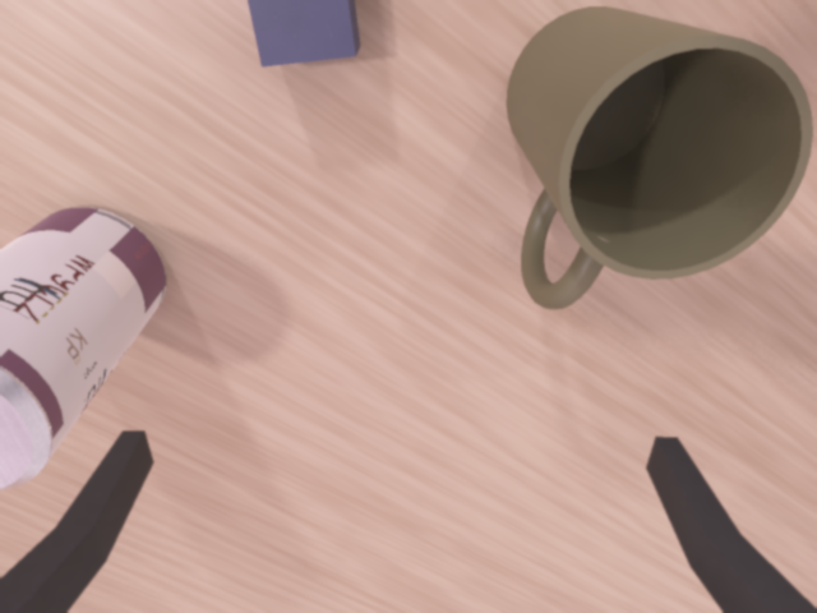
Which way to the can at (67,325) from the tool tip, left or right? Left
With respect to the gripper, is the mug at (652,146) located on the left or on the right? Right
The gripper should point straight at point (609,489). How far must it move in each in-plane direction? Right: 0.129 m, down: 0.209 m
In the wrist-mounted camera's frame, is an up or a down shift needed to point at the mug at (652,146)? Up
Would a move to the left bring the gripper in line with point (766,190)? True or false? False
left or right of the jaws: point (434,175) Right
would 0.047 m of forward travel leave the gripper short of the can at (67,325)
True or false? True
